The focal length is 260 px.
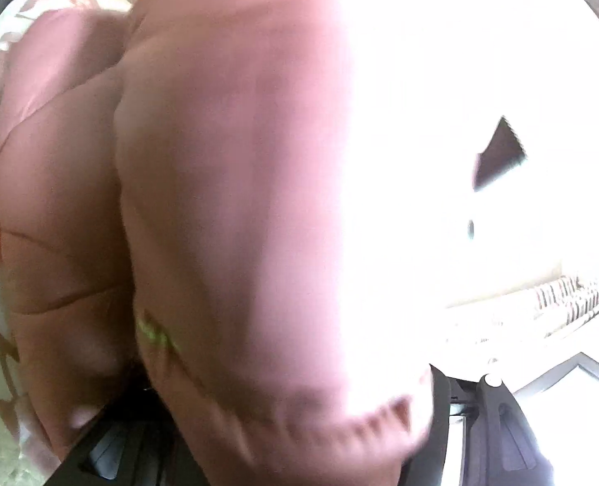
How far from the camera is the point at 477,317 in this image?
3.435 feet

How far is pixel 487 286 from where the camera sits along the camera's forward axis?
1.133 metres

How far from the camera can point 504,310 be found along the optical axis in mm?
1003

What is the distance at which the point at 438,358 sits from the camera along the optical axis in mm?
896

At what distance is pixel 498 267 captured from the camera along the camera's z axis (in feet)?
3.469

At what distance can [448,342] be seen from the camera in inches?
38.18

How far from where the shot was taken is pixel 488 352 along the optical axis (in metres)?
0.802

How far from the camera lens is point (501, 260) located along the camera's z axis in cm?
103.0

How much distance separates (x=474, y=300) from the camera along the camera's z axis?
1205 millimetres
